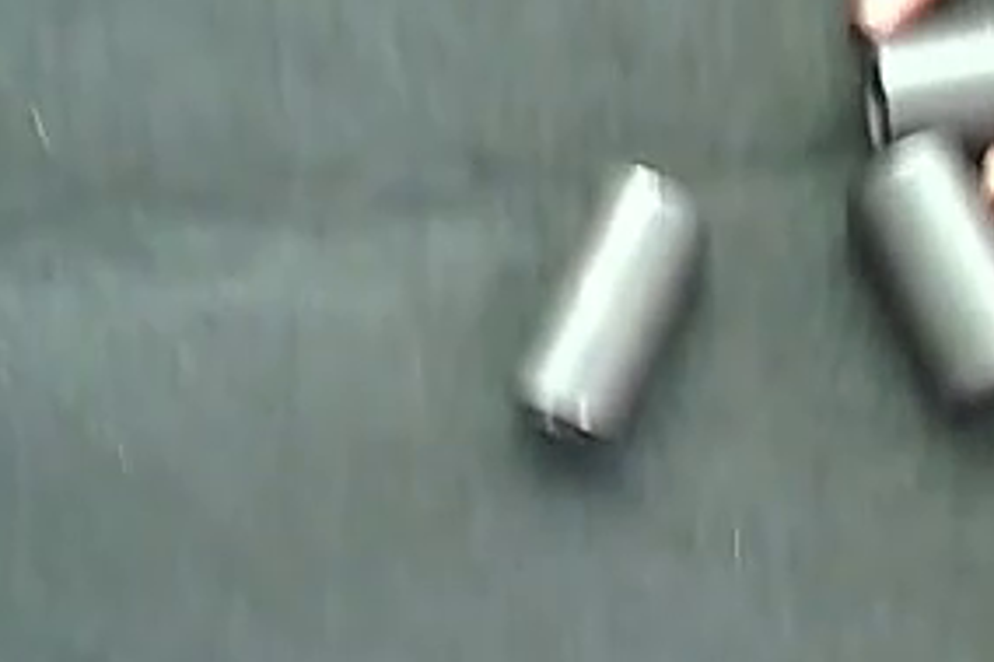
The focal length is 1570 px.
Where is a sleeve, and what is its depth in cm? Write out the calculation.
Pixel: (610, 295)
Edges: (557, 280), (670, 335)
Apparent size = √((670 − 557)² + (335 − 280)²) = 126 px
Physical size ≈ 1.7 cm
Depth = focal length × physical size ÷ apparent size = 1570 × 1.7 ÷ 126 = 21.2 cm
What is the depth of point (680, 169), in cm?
22.7
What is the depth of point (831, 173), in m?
0.227
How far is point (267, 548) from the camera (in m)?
0.220
